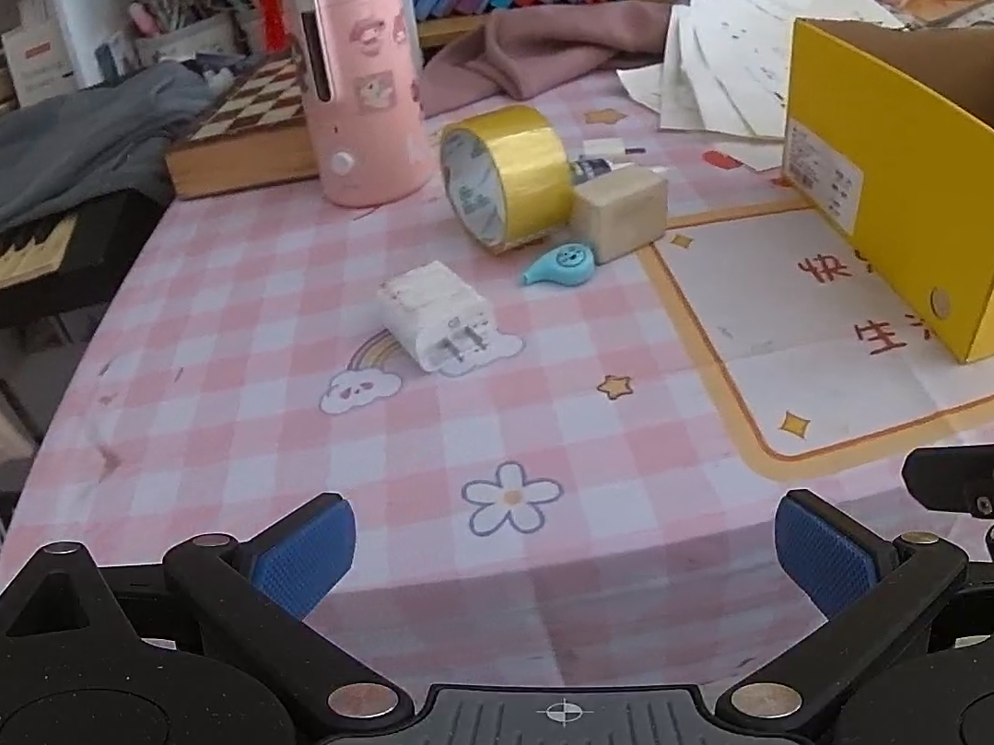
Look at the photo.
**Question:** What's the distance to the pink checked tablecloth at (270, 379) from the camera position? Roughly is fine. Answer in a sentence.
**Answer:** I'd estimate 334 mm.

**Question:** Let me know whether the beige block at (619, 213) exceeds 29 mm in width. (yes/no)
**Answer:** yes

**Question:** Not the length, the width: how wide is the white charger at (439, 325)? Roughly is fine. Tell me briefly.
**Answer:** About 46 mm, judging by the image.

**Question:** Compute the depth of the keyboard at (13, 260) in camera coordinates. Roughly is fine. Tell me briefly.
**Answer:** Roughly 446 mm.

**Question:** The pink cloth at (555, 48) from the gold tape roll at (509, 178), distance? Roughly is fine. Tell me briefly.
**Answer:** Roughly 348 mm.

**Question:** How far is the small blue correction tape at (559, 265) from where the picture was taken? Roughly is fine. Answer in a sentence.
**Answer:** I'd say 376 mm.

